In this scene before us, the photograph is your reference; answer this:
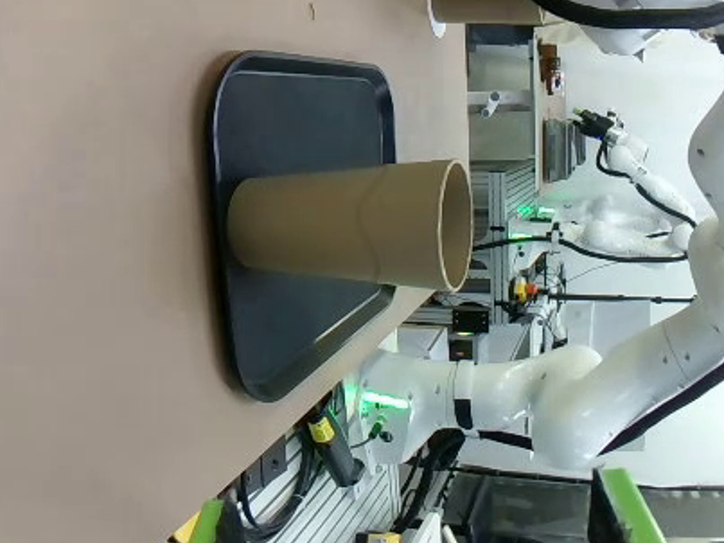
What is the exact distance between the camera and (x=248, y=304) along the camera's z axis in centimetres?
49.0

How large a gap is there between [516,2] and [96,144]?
69.0 cm

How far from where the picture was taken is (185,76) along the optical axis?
40.2 cm

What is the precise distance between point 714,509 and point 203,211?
3.69 meters

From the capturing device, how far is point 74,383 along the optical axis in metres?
0.32

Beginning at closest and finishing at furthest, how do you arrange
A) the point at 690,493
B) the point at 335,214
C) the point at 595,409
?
the point at 335,214
the point at 595,409
the point at 690,493

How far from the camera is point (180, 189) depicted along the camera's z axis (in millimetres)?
408

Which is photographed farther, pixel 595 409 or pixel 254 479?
pixel 595 409

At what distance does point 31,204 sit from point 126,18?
4.91 inches

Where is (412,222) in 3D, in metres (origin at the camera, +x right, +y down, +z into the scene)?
(0.029, -0.029, 0.383)

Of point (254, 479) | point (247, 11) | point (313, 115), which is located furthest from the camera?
point (254, 479)

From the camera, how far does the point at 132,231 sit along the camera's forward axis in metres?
0.36

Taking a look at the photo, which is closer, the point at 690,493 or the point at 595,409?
the point at 595,409

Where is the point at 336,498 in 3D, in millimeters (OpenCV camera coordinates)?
(-44, 360, 994)

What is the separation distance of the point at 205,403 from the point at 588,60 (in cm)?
295.6

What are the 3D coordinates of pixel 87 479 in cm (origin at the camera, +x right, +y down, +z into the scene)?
(-15.4, 11.4, 32.8)

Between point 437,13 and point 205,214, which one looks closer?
point 205,214

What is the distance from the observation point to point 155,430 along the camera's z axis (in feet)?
1.27

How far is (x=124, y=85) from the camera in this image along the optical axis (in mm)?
347

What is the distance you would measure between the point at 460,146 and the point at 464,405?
454mm

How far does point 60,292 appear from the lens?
1.026 ft

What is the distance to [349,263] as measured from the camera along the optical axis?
1.362ft

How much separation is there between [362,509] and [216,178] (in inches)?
32.27
